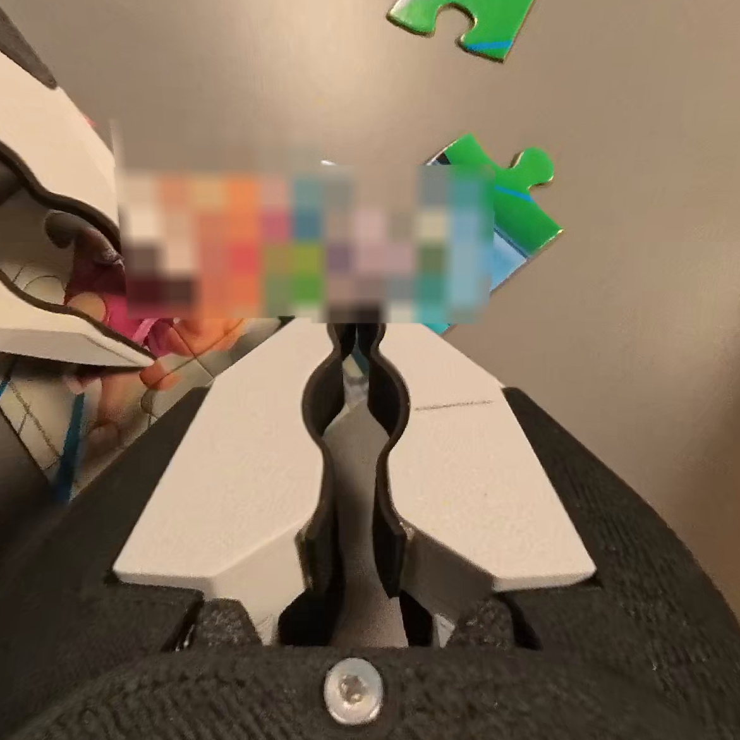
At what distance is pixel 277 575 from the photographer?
0.233 ft

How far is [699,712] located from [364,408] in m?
0.11

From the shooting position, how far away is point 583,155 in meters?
0.16

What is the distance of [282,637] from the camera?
0.15m

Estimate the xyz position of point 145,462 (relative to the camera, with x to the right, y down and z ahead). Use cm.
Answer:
(-3.6, 1.4, 8.1)

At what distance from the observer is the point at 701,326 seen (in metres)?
0.15

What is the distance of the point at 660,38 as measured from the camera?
0.17 meters

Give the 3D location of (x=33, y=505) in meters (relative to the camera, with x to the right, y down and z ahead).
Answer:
(-0.104, 0.041, 0.158)

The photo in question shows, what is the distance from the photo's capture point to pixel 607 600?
0.07 m

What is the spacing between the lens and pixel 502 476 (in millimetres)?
80

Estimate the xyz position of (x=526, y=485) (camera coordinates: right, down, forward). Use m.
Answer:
(0.023, 0.017, 0.079)

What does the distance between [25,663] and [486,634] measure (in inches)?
2.02

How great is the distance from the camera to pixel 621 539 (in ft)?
0.23

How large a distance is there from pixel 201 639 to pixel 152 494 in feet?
0.08

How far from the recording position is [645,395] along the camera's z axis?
153 mm
